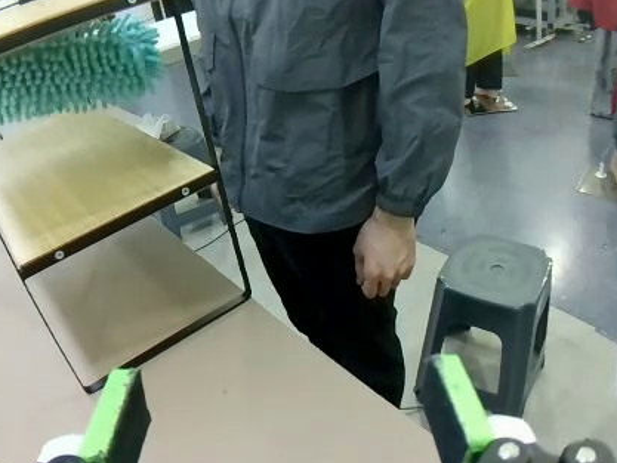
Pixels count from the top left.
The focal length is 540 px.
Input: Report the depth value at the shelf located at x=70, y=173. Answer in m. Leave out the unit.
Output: 0.547
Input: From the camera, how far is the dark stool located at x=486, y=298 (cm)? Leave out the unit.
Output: 115.5
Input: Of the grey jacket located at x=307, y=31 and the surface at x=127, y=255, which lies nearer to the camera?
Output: grey jacket located at x=307, y=31
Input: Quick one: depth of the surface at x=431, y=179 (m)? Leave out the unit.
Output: 0.593
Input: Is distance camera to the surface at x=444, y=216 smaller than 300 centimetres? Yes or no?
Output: yes
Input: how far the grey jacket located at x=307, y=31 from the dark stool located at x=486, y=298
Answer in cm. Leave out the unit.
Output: 80.4
